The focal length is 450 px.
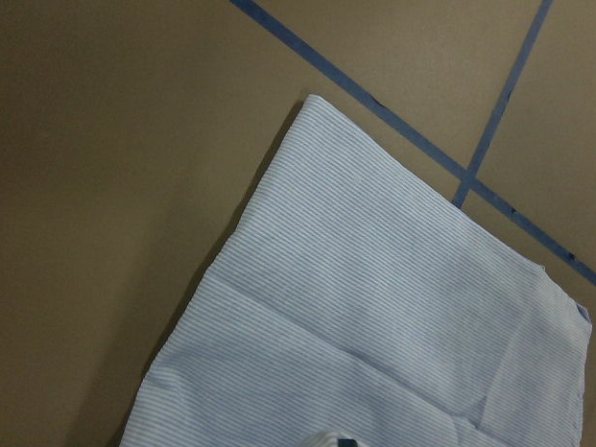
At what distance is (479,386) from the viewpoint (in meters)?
0.327

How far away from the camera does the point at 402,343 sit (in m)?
0.311

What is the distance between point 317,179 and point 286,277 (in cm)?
6.8

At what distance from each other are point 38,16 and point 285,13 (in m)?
0.145

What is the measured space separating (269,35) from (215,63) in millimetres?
42

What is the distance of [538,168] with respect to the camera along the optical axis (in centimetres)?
37.4

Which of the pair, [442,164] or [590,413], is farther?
[590,413]

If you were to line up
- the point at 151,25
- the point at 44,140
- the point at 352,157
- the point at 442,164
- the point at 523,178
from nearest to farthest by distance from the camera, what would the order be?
1. the point at 44,140
2. the point at 151,25
3. the point at 352,157
4. the point at 442,164
5. the point at 523,178

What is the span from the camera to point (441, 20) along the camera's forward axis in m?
0.340

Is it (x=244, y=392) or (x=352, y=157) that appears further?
(x=352, y=157)

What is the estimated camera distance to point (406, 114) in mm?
329

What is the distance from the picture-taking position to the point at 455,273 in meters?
0.330

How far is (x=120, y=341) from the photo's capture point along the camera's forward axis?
0.840 feet

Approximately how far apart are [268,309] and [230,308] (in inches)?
0.93

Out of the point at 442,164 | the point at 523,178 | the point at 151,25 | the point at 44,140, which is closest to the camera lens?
the point at 44,140

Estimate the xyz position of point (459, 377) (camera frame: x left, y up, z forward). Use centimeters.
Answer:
(-11.7, -11.2, 32.3)

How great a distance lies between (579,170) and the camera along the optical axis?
0.390 metres

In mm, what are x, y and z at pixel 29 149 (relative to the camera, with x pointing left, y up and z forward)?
(145, 40, 242)

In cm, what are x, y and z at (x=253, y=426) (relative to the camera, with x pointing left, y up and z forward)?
(2.7, -12.5, 27.5)

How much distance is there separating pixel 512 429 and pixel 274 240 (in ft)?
0.772

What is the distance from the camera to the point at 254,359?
0.274 metres

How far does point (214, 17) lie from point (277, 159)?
96 mm

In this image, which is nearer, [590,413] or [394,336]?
[394,336]
